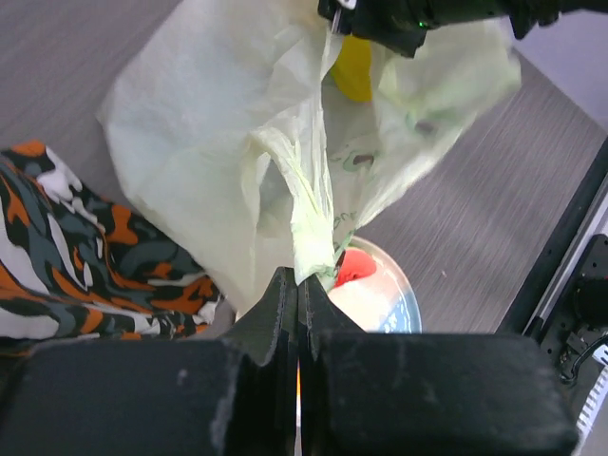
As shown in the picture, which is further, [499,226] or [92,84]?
[499,226]

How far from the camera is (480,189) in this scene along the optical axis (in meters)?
0.491

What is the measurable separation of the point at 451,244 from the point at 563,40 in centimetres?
37.4

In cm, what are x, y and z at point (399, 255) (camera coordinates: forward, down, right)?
(44.8, 3.0, 11.4)

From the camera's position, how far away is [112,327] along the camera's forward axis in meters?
0.144

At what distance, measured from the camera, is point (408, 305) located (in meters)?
0.430

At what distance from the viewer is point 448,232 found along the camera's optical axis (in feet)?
1.539

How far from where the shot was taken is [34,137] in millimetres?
383

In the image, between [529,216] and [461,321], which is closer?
[461,321]

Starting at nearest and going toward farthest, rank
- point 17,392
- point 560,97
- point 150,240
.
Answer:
point 17,392, point 150,240, point 560,97

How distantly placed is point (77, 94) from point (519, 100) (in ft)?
1.880

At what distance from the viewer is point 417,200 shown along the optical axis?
467 mm

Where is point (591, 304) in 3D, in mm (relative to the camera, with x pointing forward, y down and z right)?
(456, 92, 354)

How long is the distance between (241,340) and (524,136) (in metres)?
0.573

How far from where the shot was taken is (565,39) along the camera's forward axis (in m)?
0.549

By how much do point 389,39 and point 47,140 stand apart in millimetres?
352

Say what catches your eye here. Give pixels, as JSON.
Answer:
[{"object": "fake fruits", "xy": [353, 71]}]

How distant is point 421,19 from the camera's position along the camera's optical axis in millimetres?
266
